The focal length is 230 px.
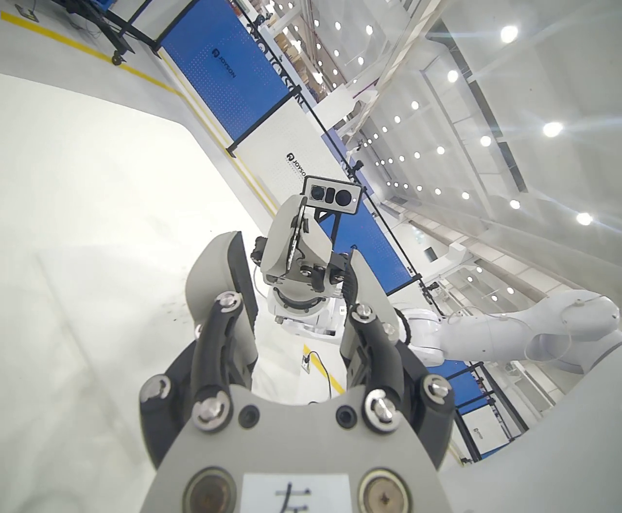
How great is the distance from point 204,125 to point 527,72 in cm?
536.8

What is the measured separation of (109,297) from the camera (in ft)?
0.73

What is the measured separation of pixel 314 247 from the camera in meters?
0.16

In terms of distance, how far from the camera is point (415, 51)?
5.22 m

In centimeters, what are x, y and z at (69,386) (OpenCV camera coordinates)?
(-17.7, 9.8, 16.1)

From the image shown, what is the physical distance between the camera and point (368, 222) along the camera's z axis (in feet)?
10.80

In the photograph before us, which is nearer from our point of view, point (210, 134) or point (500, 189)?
point (210, 134)

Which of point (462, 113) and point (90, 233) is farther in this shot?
point (462, 113)

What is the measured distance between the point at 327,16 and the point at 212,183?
8.11 metres

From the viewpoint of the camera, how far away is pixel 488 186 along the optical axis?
5.30 metres

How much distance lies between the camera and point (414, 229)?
6.81 metres

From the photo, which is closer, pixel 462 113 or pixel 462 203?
pixel 462 113

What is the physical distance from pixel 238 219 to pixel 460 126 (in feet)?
22.23

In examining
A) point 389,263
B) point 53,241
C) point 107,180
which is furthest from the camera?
point 389,263

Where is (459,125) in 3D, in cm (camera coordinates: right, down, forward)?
(373.7, -311.8, 529.1)

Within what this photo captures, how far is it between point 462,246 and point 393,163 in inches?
125.01

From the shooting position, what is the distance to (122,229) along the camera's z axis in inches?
10.80

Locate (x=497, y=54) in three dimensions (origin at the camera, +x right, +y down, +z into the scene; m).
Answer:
(3.612, -3.759, 3.853)

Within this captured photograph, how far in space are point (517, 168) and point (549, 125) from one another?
122.1cm

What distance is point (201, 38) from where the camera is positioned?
8.272ft

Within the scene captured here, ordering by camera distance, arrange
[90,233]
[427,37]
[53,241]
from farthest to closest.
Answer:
[427,37] > [90,233] > [53,241]

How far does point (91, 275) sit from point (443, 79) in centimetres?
732.3

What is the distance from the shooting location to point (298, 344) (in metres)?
0.52
